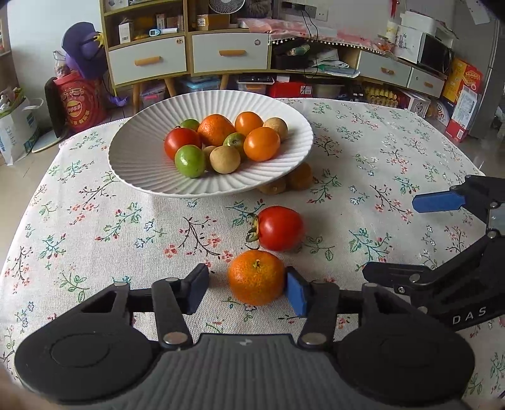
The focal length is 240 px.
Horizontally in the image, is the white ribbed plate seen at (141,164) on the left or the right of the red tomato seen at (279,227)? left
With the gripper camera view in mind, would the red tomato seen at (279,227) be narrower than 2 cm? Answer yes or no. no
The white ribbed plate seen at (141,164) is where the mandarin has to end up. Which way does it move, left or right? left
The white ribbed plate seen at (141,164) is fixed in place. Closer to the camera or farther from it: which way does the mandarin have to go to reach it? farther
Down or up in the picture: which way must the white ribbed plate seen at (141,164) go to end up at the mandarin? down
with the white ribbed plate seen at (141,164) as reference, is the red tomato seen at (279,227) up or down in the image down
